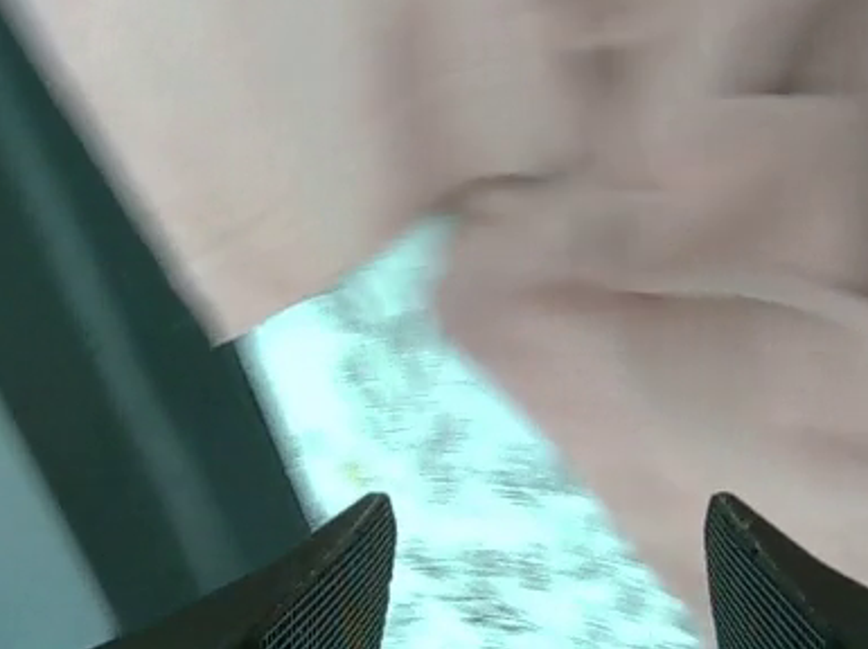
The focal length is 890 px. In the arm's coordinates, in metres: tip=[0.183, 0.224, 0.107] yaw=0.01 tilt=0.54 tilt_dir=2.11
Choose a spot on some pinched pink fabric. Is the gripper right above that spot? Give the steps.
Pinched pink fabric: pixel (853, 163)
Going straight down, the gripper lands at: (656, 334)
Error right in the image ≈ 0.043 m
Error up in the image ≈ 0.046 m
Image right, in the arm's axes = (cos(yaw), sin(yaw)) = (cos(0.01), sin(0.01)) = (1.000, 0.010)
Image up, in the arm's axes = (-sin(yaw), cos(yaw)) = (-0.010, 1.000)
Move = error right × image right + error up × image up = 0.043 × (1.000, 0.010) + 0.046 × (-0.010, 1.000) = (0.043, 0.046) m
Target = tip + move = (0.183, 0.224) + (0.043, 0.046) = (0.226, 0.270) m
Length of the move = √(0.043² + 0.046²) = 0.063 m
Lined up (within 0.02 m)? 0.063 ≥ 0.02, so no
